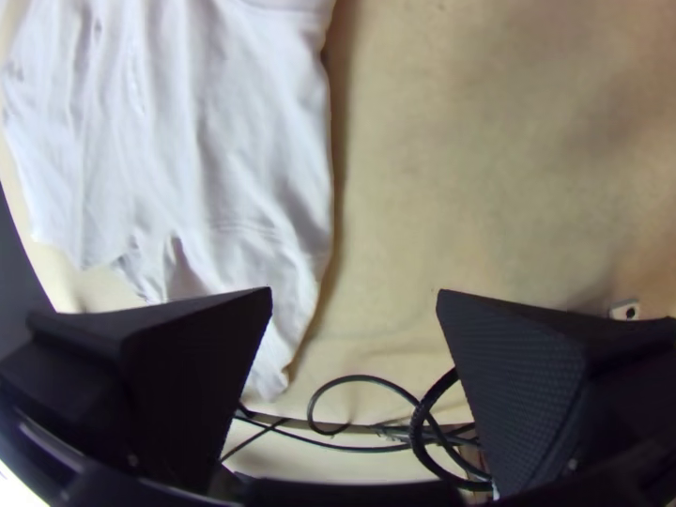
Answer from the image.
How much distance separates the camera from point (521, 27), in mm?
Around 98 mm
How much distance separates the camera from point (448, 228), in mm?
Around 158 mm
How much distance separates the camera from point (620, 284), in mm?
Around 136 mm
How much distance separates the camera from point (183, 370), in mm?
Around 65 mm
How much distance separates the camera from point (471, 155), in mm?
Around 136 mm
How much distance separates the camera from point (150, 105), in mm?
Around 181 mm
